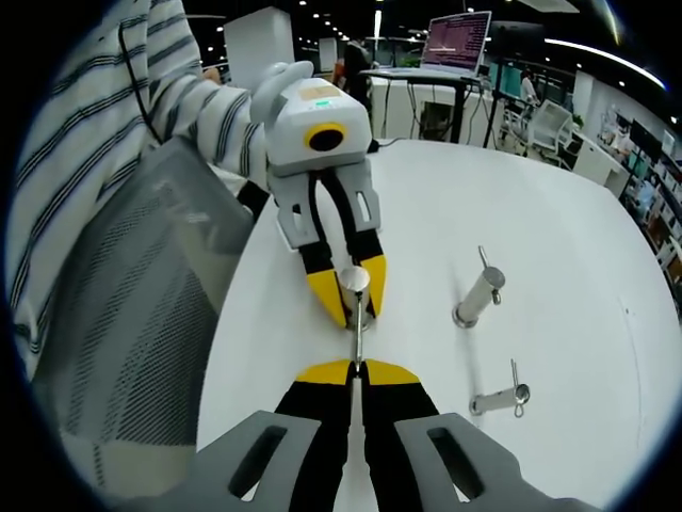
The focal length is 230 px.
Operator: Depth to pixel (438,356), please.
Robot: 167 millimetres
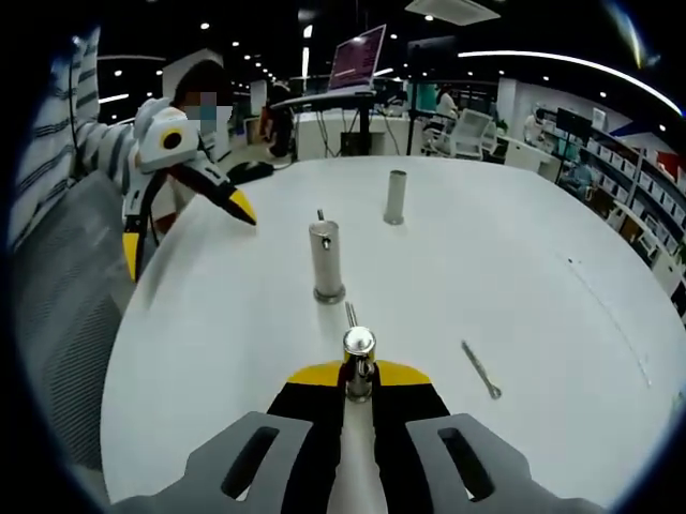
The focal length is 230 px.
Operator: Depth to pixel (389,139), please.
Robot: 1817 millimetres
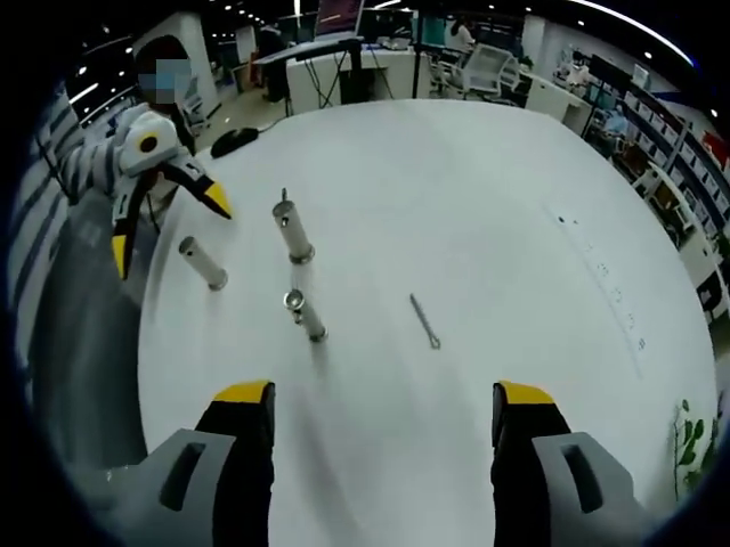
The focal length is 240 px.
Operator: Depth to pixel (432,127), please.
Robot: 398 millimetres
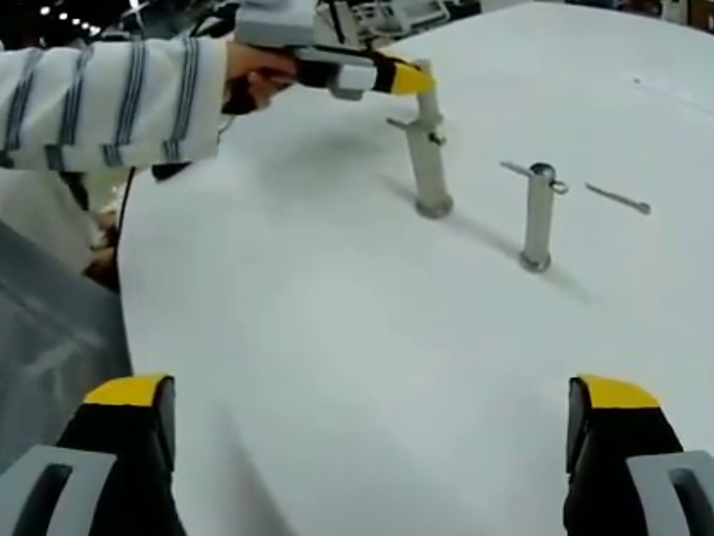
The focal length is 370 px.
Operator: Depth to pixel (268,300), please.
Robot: 229 millimetres
